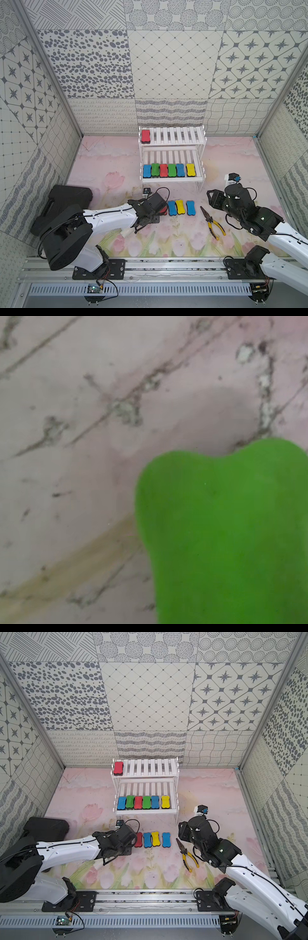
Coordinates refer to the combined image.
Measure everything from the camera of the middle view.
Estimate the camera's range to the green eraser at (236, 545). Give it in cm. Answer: The camera is 8.4 centimetres from the green eraser at (236, 545).
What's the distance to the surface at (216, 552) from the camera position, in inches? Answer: 3.3 inches from the camera.
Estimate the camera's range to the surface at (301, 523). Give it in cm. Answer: It's roughly 8.4 centimetres from the lens.
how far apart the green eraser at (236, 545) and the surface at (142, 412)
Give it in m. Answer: My estimate is 0.038 metres.
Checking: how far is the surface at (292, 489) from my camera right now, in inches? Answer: Close to 3.3 inches.
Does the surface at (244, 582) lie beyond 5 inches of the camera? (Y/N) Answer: N
